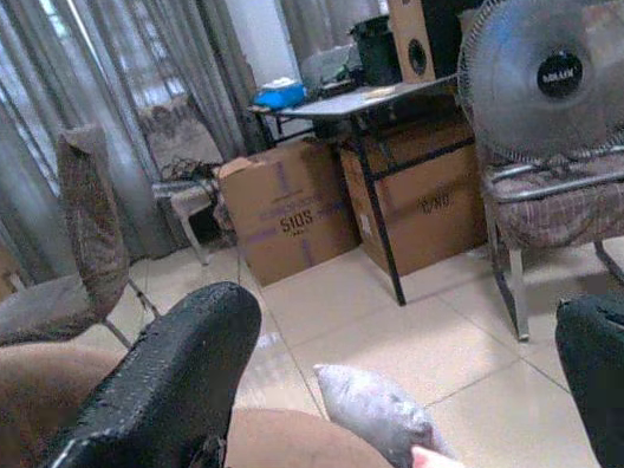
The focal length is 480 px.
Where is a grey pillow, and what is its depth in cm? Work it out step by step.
Pixel: (364, 402)
Opposite edges: (363, 438), (402, 389)
Apparent size = √((402 − 363)² + (438 − 389)²) = 63 px
Actual size ≈ 10.1 cm
Distance = focal length × actual size / apparent size = 480 × 10.1 / 63 = 77.0 cm
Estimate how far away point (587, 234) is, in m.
1.145
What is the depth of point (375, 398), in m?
0.770
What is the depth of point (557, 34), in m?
1.049
